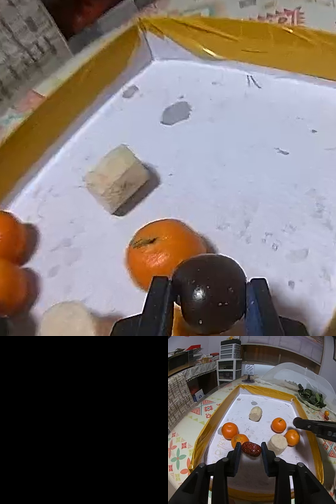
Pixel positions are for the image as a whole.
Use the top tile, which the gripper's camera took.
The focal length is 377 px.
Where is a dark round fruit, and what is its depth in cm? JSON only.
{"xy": [209, 293], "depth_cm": 11.5}
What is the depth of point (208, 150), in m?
0.231
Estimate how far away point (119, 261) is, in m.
0.197
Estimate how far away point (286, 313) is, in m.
0.158
